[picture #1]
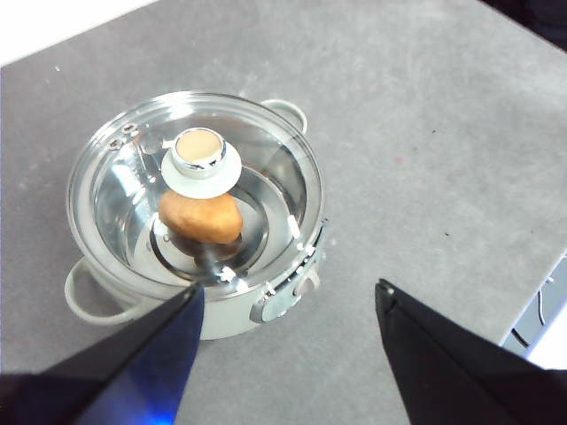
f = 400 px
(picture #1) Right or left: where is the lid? left
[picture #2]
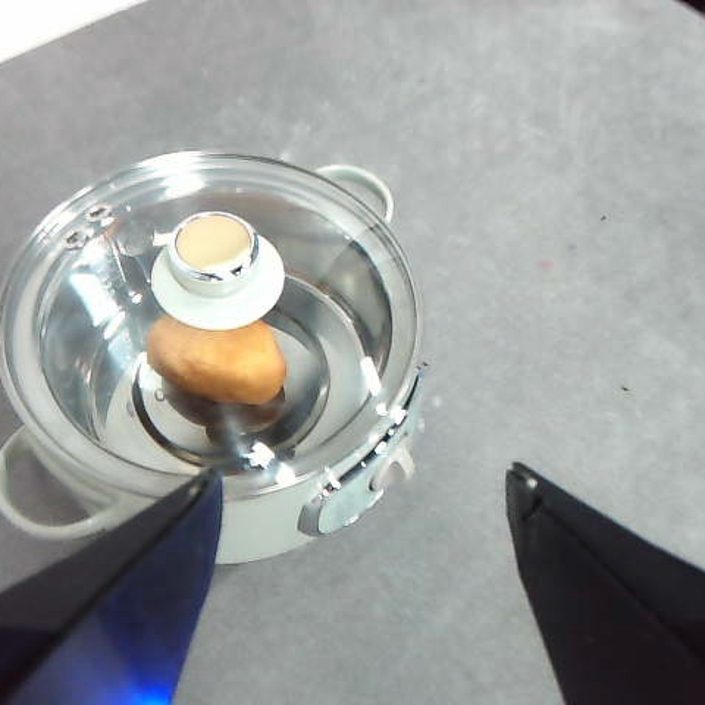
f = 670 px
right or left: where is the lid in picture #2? left
